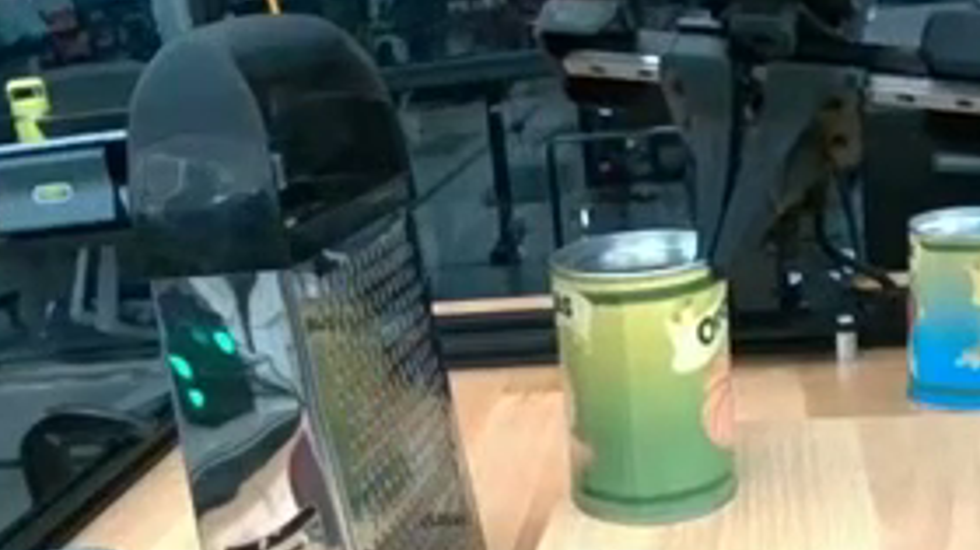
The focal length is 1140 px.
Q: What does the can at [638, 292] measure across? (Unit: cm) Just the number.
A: 6.3
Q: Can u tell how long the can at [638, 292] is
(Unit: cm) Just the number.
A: 11.3
